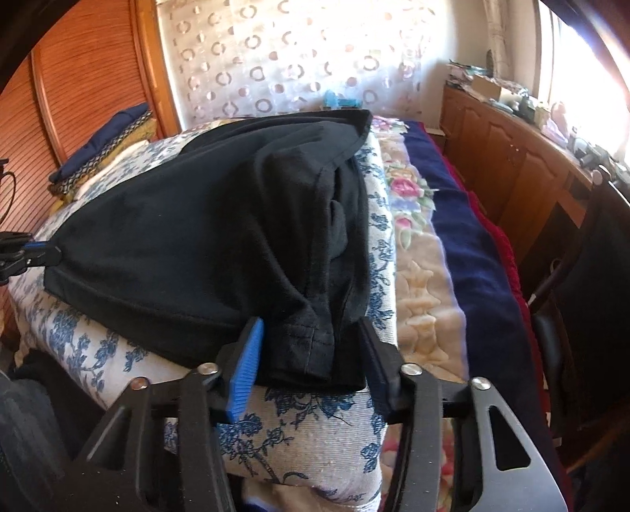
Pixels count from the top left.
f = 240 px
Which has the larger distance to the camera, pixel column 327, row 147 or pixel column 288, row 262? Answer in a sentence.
Of the two, pixel column 327, row 147 and pixel column 288, row 262, the farther is pixel column 327, row 147.

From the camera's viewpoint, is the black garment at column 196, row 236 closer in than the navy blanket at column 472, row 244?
Yes.

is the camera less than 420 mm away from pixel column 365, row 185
Yes.

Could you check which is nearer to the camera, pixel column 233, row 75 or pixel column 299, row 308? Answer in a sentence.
When pixel column 233, row 75 and pixel column 299, row 308 are compared by distance to the camera, the closer is pixel column 299, row 308.

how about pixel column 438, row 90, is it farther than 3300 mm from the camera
No.

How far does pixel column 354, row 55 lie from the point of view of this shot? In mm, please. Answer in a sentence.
Seen from the camera, pixel column 354, row 55 lies at a depth of 1394 mm.

